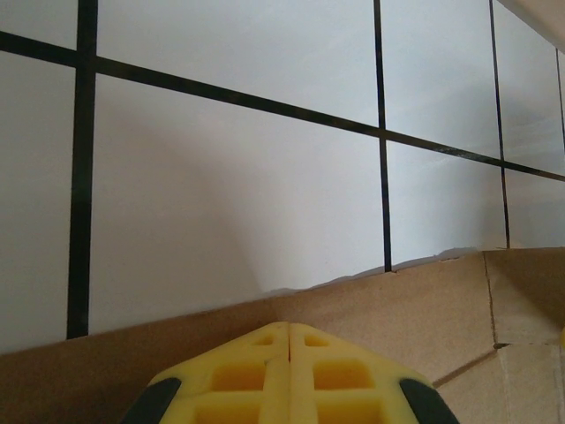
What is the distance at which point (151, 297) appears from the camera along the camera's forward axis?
0.267ft

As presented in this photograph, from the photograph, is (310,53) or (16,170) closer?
(16,170)

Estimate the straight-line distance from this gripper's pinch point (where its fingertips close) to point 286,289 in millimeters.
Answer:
15

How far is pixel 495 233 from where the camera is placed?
179 mm

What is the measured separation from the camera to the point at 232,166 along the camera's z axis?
0.10 m

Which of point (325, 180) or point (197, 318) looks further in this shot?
point (325, 180)

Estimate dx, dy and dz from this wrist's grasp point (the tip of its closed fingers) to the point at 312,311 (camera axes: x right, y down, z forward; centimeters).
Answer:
(0.8, -0.5, 1.3)

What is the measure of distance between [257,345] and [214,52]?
77 mm

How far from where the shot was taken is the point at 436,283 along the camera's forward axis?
143 millimetres

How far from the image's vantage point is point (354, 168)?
123 mm

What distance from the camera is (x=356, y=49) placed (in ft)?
0.42

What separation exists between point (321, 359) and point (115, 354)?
45 mm

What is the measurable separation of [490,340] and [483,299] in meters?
0.02

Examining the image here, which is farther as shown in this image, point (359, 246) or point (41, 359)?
point (359, 246)

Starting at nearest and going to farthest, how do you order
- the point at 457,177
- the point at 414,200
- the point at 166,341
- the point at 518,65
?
the point at 166,341, the point at 414,200, the point at 457,177, the point at 518,65

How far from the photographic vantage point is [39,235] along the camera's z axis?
0.07 m

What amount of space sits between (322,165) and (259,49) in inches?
1.59

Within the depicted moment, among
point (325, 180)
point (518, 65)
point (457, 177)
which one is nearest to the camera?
point (325, 180)

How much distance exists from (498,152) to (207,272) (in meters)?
0.17

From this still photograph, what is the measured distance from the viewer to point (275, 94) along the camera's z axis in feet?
0.35

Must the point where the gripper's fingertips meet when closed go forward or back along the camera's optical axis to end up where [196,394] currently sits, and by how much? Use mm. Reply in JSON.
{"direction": "back", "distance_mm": 34}

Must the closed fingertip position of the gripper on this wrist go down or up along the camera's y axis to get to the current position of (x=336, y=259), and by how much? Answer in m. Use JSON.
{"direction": "up", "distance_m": 0.019}

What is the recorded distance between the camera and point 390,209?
0.13m

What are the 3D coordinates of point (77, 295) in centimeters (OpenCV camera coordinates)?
(-4.3, 1.7, 7.3)

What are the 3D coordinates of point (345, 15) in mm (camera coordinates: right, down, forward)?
(24, -72, 126)

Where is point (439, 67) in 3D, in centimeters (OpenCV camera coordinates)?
(7.3, -6.7, 15.9)

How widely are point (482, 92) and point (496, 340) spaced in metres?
0.13
